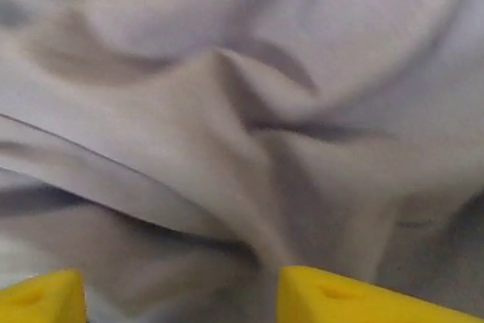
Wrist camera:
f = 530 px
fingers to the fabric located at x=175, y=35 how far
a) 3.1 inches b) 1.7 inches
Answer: a) 3.1 inches
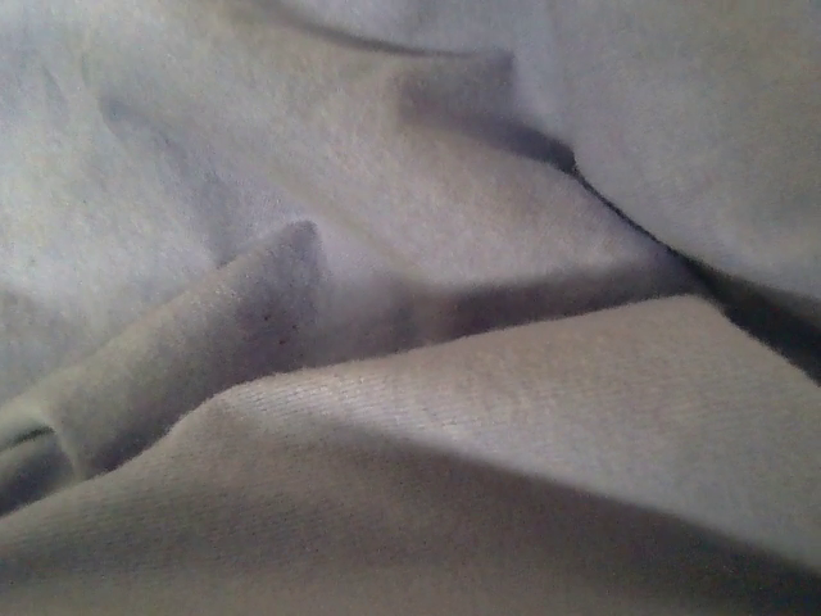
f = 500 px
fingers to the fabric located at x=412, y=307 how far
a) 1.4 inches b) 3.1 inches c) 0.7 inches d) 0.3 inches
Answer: a) 1.4 inches
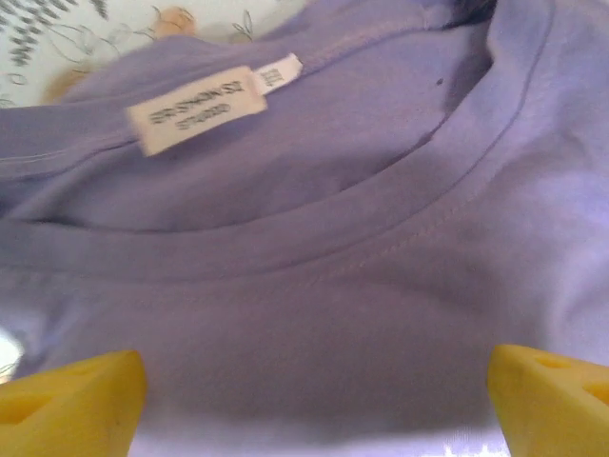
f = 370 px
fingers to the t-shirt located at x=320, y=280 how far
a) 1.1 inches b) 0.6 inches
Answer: a) 1.1 inches
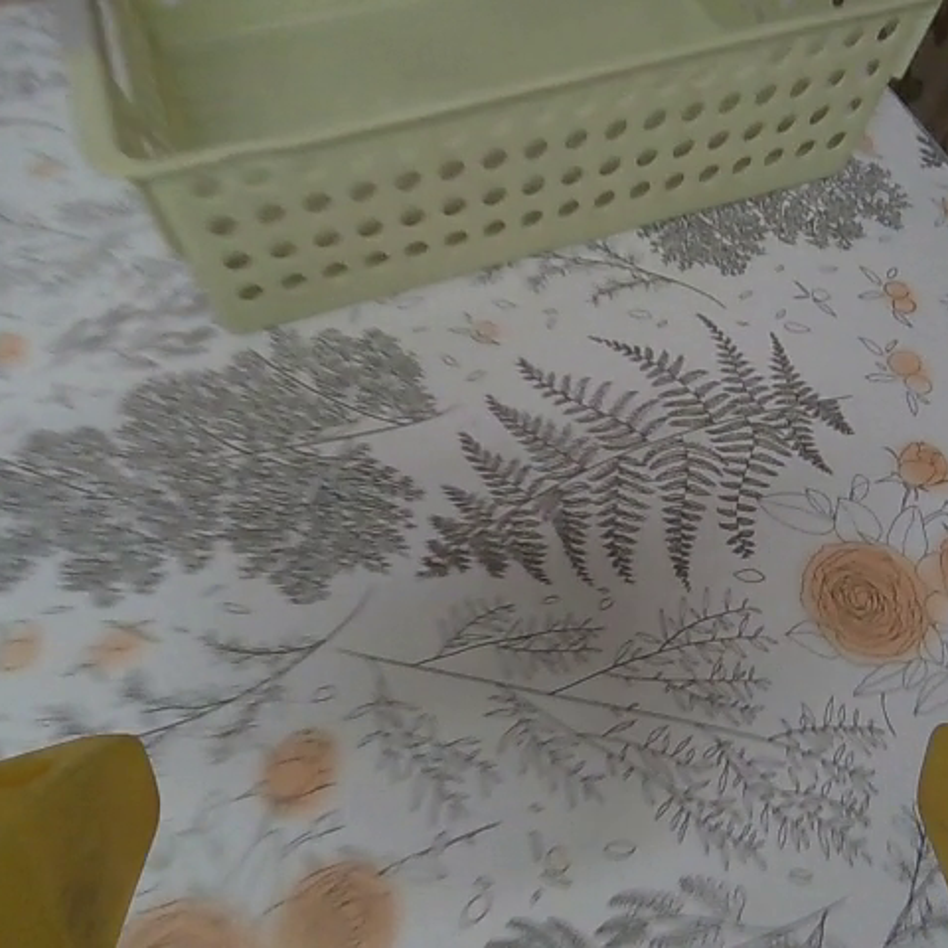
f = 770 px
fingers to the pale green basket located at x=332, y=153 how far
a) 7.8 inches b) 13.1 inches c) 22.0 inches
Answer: a) 7.8 inches
